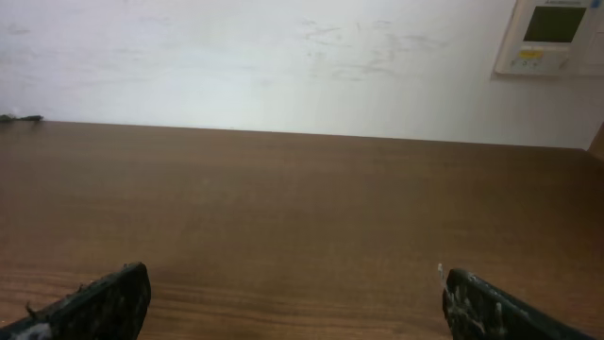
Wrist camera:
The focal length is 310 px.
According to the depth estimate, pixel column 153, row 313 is 0.27 m from the camera.
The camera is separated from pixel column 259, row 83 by 0.58 m.
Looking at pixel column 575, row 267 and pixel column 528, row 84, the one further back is pixel column 528, row 84.
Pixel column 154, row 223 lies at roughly 0.37 m from the camera.
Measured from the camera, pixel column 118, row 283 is 0.08 m away.
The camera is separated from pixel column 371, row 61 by 0.55 m.
